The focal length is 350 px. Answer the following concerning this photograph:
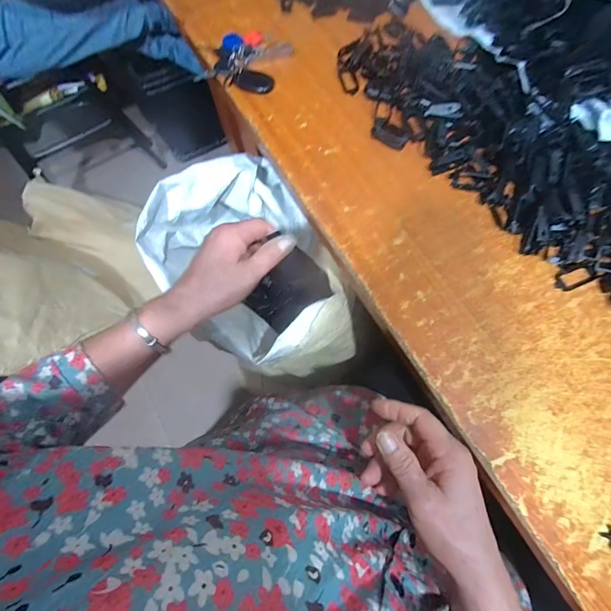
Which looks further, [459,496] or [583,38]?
[583,38]

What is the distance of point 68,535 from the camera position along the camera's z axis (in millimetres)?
159

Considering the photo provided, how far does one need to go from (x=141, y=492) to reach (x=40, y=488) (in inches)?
1.89

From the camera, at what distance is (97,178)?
4.052ft

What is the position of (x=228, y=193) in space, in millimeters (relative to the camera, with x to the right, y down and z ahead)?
(-127, -185, 571)

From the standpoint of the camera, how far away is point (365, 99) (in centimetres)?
49.1

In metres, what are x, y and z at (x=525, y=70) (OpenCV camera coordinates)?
(0.294, -0.314, 0.462)

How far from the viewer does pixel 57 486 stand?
0.180 metres

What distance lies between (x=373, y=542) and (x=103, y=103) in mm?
1208

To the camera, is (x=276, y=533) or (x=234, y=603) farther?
(x=276, y=533)

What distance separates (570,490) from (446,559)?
0.179 meters

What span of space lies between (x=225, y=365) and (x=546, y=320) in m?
0.807

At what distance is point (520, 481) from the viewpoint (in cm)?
34.1

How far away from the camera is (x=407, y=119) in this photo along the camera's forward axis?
475 millimetres

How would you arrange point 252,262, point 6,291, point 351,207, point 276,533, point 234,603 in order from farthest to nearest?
point 6,291, point 351,207, point 252,262, point 276,533, point 234,603

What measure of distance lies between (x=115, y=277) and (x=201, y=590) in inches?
41.28

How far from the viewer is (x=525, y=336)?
386mm

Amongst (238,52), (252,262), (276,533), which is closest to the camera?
(276,533)

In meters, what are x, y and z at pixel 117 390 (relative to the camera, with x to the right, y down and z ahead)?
(-0.170, 0.077, 0.311)

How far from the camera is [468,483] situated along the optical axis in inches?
10.25

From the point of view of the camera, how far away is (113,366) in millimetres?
295

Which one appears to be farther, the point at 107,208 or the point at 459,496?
the point at 107,208

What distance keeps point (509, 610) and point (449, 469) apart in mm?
89
